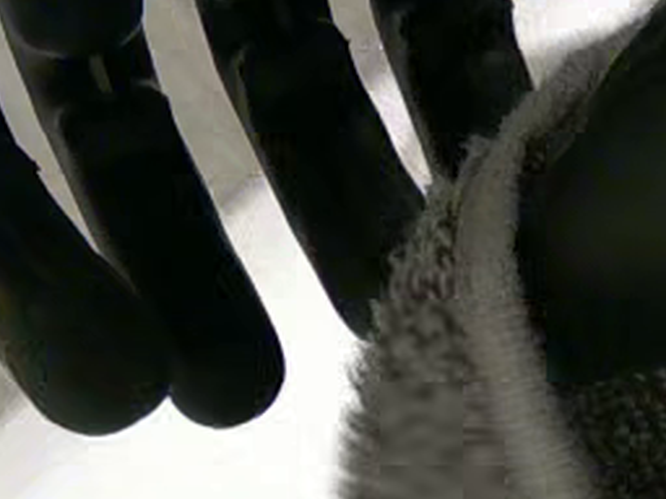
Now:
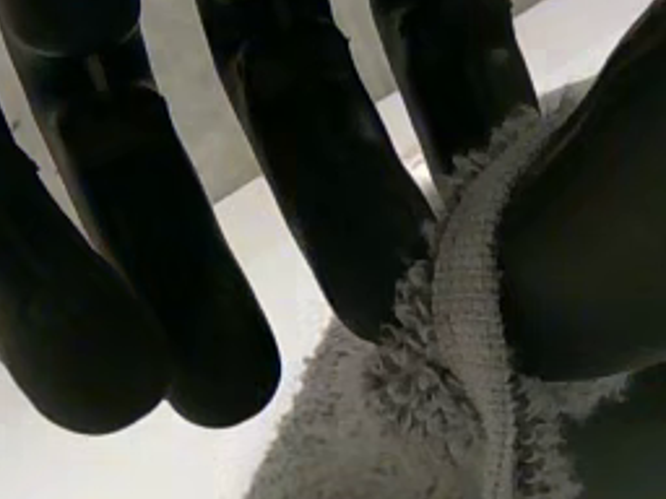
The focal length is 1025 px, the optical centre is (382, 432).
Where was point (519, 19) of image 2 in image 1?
hidden
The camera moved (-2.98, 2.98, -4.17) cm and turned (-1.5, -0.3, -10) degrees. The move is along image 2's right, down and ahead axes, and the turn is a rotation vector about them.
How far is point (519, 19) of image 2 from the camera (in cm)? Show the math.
Same point in image 1: hidden, so can't triangulate
Depth by eye ≈ 67.8 cm
